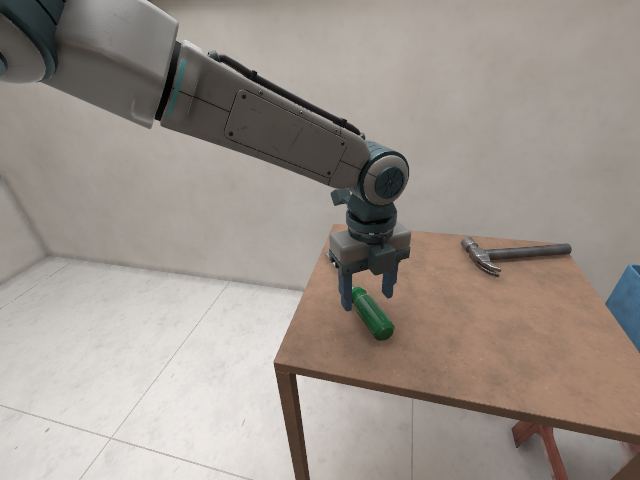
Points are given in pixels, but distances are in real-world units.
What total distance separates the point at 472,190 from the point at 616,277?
0.614 m

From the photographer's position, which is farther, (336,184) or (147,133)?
(147,133)

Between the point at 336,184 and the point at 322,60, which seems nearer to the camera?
the point at 336,184

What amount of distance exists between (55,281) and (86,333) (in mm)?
553

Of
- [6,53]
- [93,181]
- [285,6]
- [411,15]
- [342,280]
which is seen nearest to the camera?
[6,53]

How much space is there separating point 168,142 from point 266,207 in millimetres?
474

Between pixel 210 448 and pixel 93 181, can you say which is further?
pixel 93 181

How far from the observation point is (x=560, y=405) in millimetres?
394

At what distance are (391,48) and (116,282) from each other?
1.685 meters

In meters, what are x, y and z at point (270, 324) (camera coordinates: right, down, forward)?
(-0.216, 0.369, 1.377)

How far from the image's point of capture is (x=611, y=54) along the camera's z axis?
2.689 ft

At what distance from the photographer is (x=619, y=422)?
37.4cm

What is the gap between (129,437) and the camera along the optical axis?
39.37 inches

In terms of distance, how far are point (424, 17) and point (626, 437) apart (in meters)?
0.989

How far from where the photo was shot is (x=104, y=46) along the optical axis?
21.1 centimetres

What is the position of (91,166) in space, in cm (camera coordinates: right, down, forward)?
(-105.9, -34.1, 146.2)

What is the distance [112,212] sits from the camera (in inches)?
62.51

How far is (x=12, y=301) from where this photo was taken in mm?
1578

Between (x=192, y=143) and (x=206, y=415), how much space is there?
39.52 inches

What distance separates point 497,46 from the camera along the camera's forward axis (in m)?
0.868

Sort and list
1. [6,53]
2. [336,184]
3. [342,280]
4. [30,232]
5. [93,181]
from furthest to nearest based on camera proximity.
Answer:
[30,232], [93,181], [342,280], [336,184], [6,53]

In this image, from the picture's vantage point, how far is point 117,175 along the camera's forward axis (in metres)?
1.451

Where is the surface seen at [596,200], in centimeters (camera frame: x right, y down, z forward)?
(88.6, -12.7, 101.0)
